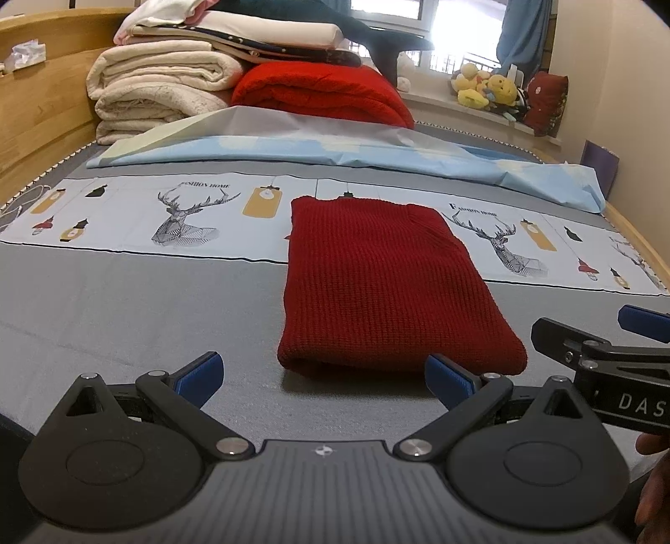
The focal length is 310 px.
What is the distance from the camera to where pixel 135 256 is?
44.8 centimetres

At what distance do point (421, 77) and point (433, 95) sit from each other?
0.38 m

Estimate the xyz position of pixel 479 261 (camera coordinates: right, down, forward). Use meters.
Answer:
(0.274, -0.034, 0.512)

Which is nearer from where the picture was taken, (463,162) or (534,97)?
(463,162)

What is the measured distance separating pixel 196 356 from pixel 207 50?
1002 mm

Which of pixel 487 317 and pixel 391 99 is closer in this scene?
pixel 487 317

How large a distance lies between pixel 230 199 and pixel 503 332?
54.4 centimetres

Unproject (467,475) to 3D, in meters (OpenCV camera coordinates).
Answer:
(0.028, 0.039, 0.048)

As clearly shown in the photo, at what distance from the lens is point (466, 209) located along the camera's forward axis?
0.68 metres

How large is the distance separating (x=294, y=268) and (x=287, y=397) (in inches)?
5.61

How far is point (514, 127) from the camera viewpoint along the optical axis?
1.28 meters

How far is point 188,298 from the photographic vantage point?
39.0 cm

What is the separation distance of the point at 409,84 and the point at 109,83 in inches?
53.55

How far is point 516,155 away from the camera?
3.807ft

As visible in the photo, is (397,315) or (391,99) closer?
(397,315)

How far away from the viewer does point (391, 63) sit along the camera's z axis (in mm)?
938

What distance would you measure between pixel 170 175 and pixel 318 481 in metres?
0.82

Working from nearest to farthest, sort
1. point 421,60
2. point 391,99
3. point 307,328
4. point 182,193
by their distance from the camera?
point 307,328, point 182,193, point 391,99, point 421,60

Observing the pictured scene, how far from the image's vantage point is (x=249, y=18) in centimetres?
77.6

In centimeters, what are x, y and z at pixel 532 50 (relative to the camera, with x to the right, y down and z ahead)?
(140.8, -158.0, 132.7)

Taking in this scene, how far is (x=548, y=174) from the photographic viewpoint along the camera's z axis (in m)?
0.88

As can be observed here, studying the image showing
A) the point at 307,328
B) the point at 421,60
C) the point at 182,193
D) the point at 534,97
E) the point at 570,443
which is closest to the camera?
the point at 570,443

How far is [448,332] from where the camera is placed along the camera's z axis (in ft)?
0.93
